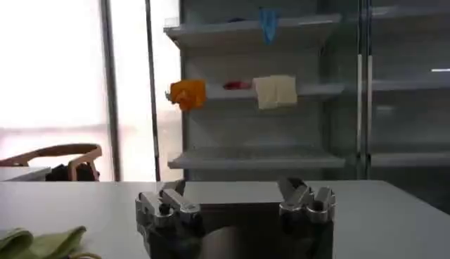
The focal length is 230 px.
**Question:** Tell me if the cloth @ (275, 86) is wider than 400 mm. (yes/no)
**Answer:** no

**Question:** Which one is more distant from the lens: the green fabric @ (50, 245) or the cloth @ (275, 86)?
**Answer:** the cloth

